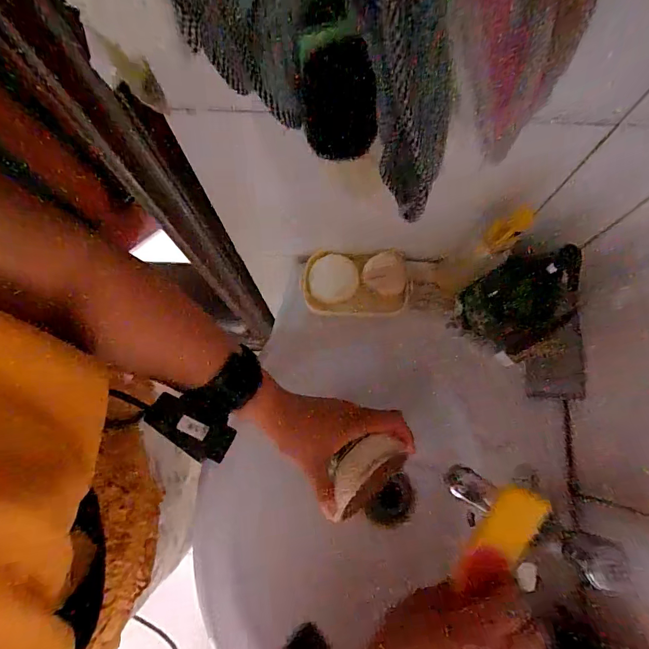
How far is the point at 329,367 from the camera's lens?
504mm

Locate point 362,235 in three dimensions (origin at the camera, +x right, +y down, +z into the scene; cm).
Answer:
(4.7, -10.7, 47.6)

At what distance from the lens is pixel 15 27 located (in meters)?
0.240

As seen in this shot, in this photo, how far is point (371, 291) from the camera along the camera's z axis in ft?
1.592

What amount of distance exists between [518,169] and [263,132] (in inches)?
8.82

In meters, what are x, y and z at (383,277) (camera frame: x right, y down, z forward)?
(0.073, -0.058, 0.482)

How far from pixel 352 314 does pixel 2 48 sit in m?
0.374

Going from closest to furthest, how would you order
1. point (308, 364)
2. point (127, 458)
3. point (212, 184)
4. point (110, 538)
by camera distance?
point (110, 538), point (127, 458), point (212, 184), point (308, 364)

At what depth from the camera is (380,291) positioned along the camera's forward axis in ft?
1.590

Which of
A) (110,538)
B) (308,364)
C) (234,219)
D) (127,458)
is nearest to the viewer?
(110,538)

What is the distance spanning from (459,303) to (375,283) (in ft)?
0.338

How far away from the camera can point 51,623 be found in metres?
0.198

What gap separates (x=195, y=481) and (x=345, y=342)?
0.829ft

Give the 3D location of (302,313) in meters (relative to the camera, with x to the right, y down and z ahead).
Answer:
(-0.026, -0.014, 0.490)

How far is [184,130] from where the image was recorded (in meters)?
0.310

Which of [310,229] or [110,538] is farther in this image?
[310,229]

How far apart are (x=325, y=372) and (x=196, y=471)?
0.202 meters

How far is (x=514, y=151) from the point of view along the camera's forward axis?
1.088ft

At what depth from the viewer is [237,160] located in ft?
1.140

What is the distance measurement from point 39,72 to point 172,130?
86 mm

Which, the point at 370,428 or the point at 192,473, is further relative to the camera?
the point at 192,473

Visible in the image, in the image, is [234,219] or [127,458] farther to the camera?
[234,219]

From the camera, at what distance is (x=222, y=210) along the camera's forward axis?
42.8 centimetres
